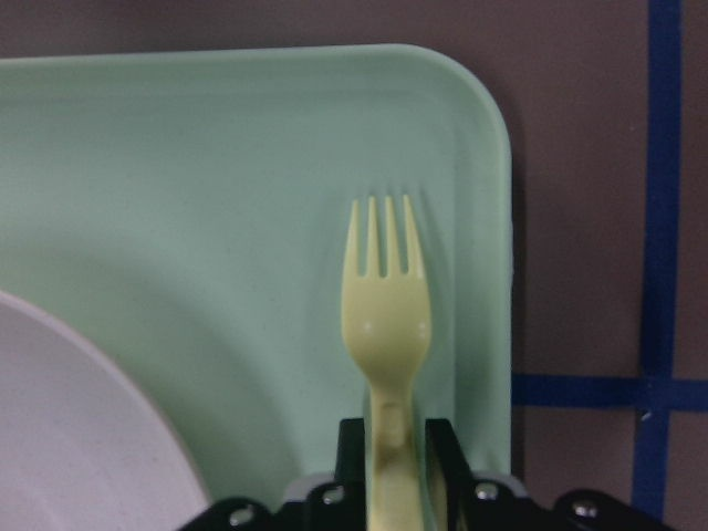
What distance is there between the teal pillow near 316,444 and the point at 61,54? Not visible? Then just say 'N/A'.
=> N/A
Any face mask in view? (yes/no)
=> No.
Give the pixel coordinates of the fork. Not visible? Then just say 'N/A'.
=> 386,322
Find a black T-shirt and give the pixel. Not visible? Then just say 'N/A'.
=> N/A
